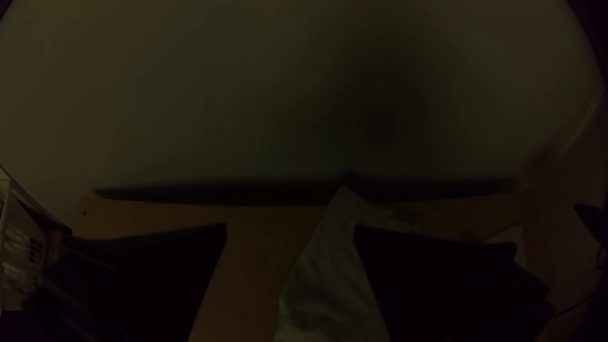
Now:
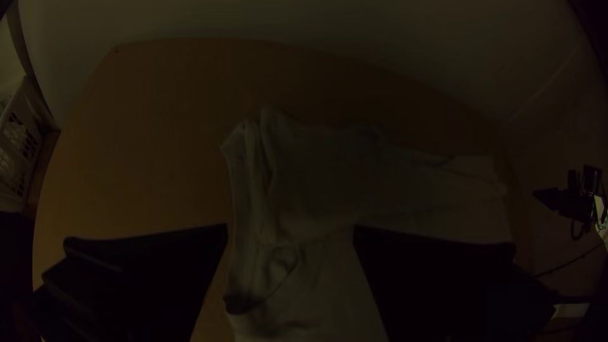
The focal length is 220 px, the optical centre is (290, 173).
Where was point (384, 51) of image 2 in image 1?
[436, 171]
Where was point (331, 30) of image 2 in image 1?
[371, 165]
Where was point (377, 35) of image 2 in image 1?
[433, 157]
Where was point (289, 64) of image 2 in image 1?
[311, 236]
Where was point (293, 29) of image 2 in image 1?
[315, 173]
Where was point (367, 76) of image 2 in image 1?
[413, 217]
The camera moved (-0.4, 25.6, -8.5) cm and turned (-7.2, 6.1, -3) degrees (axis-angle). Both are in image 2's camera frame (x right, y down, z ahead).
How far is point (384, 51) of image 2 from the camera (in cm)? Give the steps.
Match in image 1: (436, 171)
Lens distortion: too large to triangulate
Depth ~ 42.4 cm
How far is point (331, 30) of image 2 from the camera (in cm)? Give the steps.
Match in image 1: (371, 165)
Lens distortion: too large to triangulate
Depth ~ 37.8 cm
